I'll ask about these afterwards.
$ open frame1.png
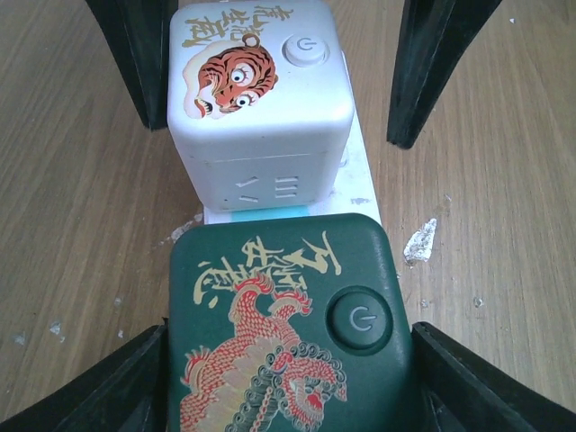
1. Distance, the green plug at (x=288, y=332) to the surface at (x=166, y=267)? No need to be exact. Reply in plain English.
About 11 cm.
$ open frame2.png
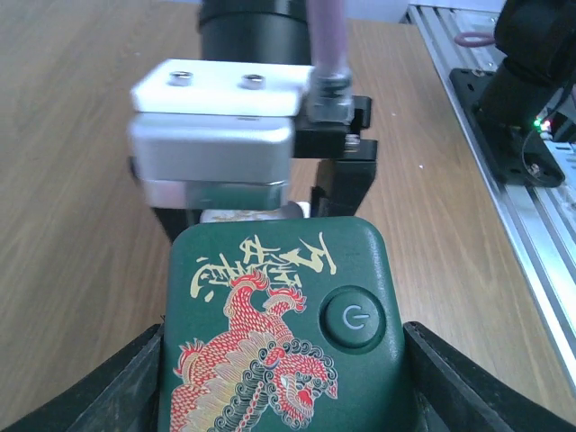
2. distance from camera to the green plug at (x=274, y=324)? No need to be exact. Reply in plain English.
Roughly 8 cm from the viewpoint.
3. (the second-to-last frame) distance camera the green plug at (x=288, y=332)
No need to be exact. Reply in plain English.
8 cm or so.
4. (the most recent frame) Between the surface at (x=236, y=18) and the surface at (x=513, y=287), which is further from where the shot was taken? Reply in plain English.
That's the surface at (x=513, y=287).
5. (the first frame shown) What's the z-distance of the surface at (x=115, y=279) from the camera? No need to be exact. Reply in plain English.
I'd say 17 cm.
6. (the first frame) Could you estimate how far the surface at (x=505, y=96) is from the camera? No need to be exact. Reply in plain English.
Roughly 23 cm.
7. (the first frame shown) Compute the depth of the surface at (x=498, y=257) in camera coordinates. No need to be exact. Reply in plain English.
About 18 cm.
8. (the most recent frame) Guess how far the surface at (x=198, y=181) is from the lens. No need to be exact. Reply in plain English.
Roughly 10 cm from the viewpoint.
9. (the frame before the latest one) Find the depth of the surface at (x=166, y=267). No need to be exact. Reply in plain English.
The surface at (x=166, y=267) sits about 17 cm away.
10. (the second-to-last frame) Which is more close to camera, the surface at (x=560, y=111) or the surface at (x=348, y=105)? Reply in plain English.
Closer: the surface at (x=348, y=105)
